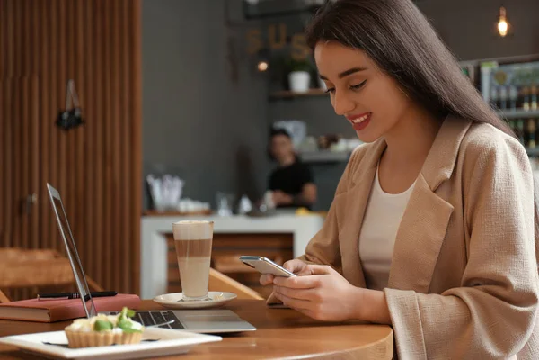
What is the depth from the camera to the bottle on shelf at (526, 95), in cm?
689.5
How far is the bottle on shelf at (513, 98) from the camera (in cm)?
693.4
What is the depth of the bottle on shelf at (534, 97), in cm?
685.9
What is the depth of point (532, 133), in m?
6.852
